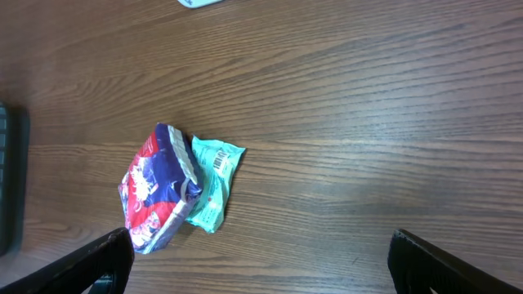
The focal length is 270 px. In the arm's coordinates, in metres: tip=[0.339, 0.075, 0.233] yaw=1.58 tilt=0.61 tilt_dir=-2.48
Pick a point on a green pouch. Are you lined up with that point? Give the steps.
Green pouch: at (216, 154)
Spot straight below the gripper: (338, 183)
Error right in the image ≈ -0.158 m
Error up in the image ≈ 0.033 m
Image right, in the arm's axes = (cos(yaw), sin(yaw)) = (cos(1.58), sin(1.58)) = (-0.009, 1.000)
Image up, in the arm's axes = (-sin(yaw), cos(yaw)) = (-1.000, -0.009)
Move = error right · image right + error up · image up = -0.158 · (-0.009, 1.000) + 0.033 · (-1.000, -0.009) = (-0.032, -0.158) m
Target = tip + move = (0.339, 0.075) + (-0.032, -0.158) = (0.307, -0.083) m
Distance to move = √((-0.032)² + (-0.158)²) = 0.161 m
Lined up (within 0.02 m)? 0.161 ≥ 0.02, so no
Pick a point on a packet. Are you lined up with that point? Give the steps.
Packet: at (160, 188)
Spot straight below the gripper: (338, 183)
Error right in the image ≈ -0.188 m
Error up in the image ≈ -0.006 m
Image right, in the arm's axes = (cos(yaw), sin(yaw)) = (cos(1.58), sin(1.58)) = (-0.009, 1.000)
Image up, in the arm's axes = (-sin(yaw), cos(yaw)) = (-1.000, -0.009)
Move = error right · image right + error up · image up = -0.188 · (-0.009, 1.000) + (-0.006) · (-1.000, -0.009) = (0.008, -0.188) m
Target = tip + move = (0.339, 0.075) + (0.008, -0.188) = (0.347, -0.113) m
Distance to move = √(0.008² + (-0.188)²) = 0.188 m
Lined up (within 0.02 m)? 0.188 ≥ 0.02, so no
